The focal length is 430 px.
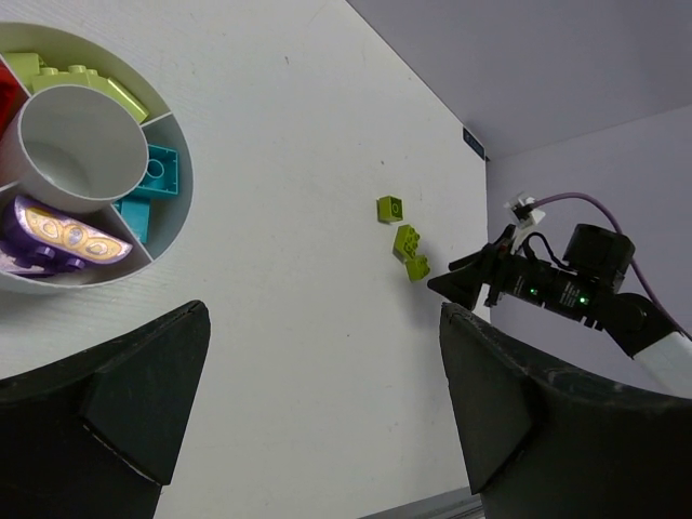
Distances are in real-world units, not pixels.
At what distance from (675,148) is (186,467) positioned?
0.952 m

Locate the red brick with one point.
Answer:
(7,94)

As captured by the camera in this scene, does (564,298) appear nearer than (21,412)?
No

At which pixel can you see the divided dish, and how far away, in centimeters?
[186, 184], 29.4 centimeters

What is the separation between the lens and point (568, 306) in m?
0.509

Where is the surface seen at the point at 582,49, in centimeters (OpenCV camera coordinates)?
(39.9, -35.0, 68.5)

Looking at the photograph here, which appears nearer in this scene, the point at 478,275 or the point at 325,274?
the point at 325,274

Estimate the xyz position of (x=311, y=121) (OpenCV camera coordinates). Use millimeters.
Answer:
(-32, -178, 533)

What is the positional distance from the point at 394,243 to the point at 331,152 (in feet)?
0.554

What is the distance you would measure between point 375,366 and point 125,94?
42.7 centimetres

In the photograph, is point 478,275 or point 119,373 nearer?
point 119,373

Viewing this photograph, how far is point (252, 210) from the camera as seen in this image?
446 millimetres

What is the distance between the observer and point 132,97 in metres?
0.279

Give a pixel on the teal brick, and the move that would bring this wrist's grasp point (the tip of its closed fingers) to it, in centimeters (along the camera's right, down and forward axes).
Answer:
(155, 174), offset (-12.1, -7.8, 14.2)

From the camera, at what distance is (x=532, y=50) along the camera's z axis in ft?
2.281

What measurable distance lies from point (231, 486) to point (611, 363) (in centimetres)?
70.8

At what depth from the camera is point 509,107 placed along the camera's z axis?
2.746 ft

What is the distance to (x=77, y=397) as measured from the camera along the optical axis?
7.5cm

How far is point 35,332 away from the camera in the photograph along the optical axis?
0.291m

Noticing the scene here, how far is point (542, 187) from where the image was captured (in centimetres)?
92.9
